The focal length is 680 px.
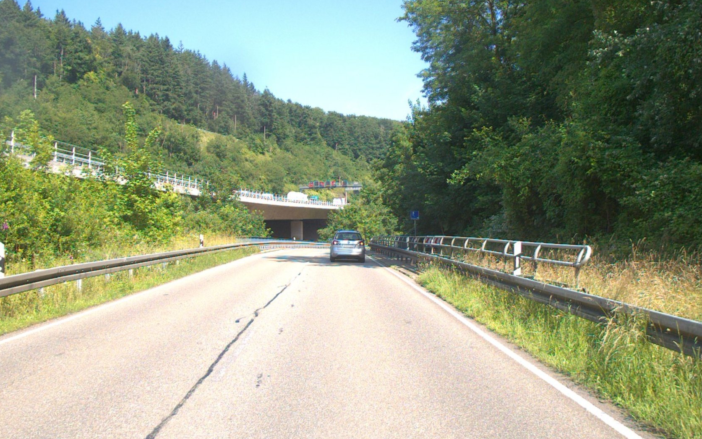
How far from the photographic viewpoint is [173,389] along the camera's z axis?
6477 millimetres

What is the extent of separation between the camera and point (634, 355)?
6.33 meters

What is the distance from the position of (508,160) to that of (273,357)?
1531 centimetres

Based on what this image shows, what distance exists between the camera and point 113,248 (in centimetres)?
2456

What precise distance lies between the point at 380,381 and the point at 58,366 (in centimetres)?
362

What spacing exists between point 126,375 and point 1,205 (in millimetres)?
11397

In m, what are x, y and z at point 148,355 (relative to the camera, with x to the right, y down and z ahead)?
(-2.50, 1.60, 8.35)

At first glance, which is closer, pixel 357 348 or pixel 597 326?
pixel 597 326

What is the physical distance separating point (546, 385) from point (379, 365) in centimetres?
188

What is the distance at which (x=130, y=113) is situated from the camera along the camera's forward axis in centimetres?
3291

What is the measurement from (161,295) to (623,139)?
12319 mm

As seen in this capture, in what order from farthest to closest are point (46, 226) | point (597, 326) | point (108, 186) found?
point (108, 186) > point (46, 226) > point (597, 326)

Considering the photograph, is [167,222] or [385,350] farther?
[167,222]

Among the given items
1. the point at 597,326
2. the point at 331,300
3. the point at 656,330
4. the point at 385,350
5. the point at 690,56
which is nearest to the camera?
the point at 656,330

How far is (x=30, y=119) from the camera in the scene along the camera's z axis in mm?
20035

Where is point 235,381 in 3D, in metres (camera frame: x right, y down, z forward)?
(-1.18, 1.58, 6.92)

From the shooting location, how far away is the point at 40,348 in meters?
8.67

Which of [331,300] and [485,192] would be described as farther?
[485,192]

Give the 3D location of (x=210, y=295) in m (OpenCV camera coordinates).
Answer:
(-3.28, 1.69, 15.78)

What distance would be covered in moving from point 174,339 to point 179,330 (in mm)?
884

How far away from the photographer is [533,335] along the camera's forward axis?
941cm

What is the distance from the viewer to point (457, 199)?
34.6 meters

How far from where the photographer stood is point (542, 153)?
847 inches
